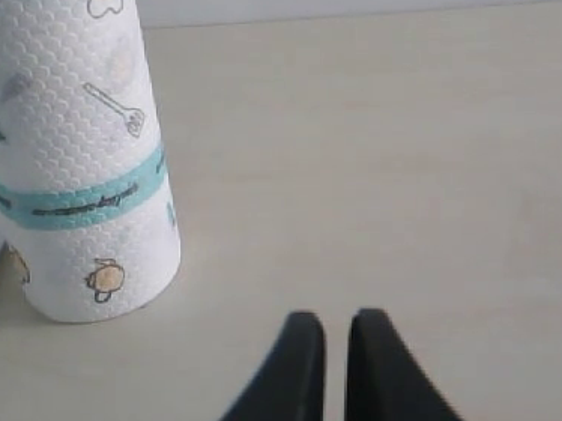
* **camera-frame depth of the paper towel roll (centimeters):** 31
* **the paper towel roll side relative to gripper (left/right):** left
